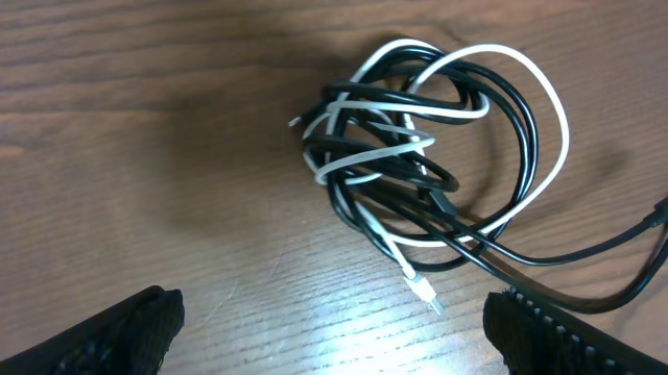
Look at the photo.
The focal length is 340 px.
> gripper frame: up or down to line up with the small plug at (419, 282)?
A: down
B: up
A
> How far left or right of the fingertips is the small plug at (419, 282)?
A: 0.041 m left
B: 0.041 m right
B
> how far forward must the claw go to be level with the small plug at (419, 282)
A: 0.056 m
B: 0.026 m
A
